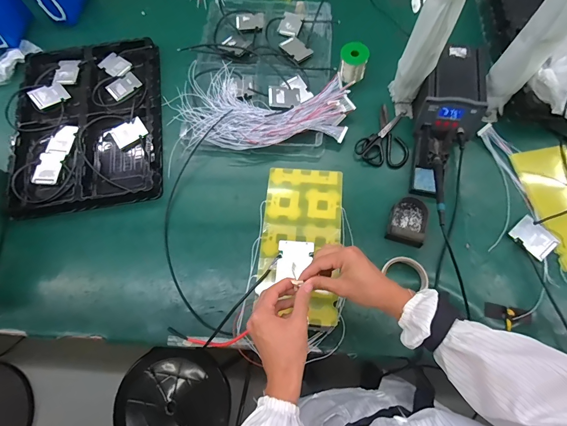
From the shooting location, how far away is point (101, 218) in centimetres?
72.9

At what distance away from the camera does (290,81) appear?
0.837 metres

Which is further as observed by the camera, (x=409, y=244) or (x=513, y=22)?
(x=513, y=22)

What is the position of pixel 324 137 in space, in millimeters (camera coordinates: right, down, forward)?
(99, -181, 770)

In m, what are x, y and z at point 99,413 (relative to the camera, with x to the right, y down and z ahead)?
(-0.775, 0.844, 1.343)

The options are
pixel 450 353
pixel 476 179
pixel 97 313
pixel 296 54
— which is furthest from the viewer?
pixel 296 54

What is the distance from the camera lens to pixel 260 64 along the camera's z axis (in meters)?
0.836

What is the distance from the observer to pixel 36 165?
2.525 ft

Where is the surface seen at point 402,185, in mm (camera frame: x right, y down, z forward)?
(269, -63, 723)

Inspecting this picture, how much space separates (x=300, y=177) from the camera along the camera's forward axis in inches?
23.61

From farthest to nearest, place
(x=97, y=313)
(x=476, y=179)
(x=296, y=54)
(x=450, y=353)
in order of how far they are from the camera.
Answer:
(x=296, y=54) → (x=476, y=179) → (x=97, y=313) → (x=450, y=353)

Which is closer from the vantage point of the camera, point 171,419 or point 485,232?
point 485,232

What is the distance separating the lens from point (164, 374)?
0.883m

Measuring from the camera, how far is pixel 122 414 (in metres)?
0.834

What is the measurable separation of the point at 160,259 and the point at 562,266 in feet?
2.755

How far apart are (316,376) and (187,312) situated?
28.23 inches

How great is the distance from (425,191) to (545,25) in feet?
1.161

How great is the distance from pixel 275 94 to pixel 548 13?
54.2cm

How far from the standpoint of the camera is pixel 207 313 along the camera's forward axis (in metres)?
0.655

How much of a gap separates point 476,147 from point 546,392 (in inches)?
23.34

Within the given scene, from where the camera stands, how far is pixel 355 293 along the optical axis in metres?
0.416

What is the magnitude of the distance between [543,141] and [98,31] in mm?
1305
